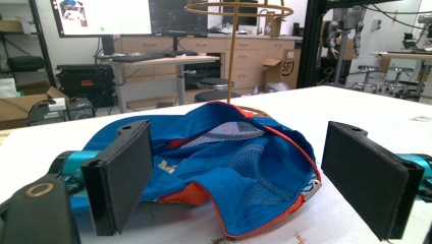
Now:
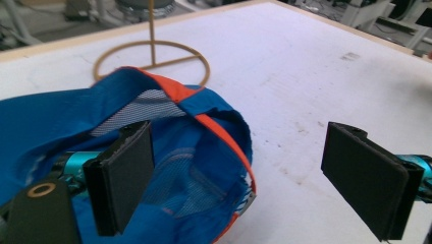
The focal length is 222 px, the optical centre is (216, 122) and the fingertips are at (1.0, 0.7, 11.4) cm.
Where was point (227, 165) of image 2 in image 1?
[292, 180]
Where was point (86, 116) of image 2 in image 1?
[179, 132]
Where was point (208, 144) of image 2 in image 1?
[273, 157]
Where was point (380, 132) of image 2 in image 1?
out of view
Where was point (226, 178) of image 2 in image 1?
[291, 187]
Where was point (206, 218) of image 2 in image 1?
[272, 206]
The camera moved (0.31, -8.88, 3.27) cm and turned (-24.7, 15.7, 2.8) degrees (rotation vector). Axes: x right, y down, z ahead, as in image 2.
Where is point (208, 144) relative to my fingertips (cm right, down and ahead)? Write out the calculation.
In image 1: (273, 157)
Lens distortion: small
With the camera's turn undone = (273, 157) rotated by (24.7, -15.7, -2.8) degrees = (210, 58)
Shift in y = 58 - 144 = -86 px
Pixels from centre = 58 - 122 = -64 px
Depth = (focal length * move down - pixels from centre * move ahead) / shift = (222 * (-8.88) - (-64) * 3.27) / (-86) = (-1971.36 - (-209.28)) / (-86) = -1762.08 / (-86) = 20.5 cm
Right of the camera = (x - centre x) * depth / focal length = (208 - 216) * 20.5 / 222 = -0.7 cm
Down from the camera = (y - centre y) * depth / focal length = (144 - 122) * 20.5 / 222 = 2.0 cm
From the fingertips = (right, down, depth) - fingertips = (-0.7, 2.0, 20.5) - (1.0, 0.7, 11.4) = (-1.7, 1.3, 9.1) cm
Between the fingers? no
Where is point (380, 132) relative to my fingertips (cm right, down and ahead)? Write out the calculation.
In image 1: out of view, so can't triangulate
Depth ≈ 27.9 cm
Right of the camera ≈ 20.9 cm
Down from the camera ≈ 1.4 cm
From the fingertips = (right, down, depth) - fingertips = (20.9, 1.4, 27.9) - (1.0, 0.7, 11.4) = (19.9, 0.7, 16.5) cm
Between the fingers? no
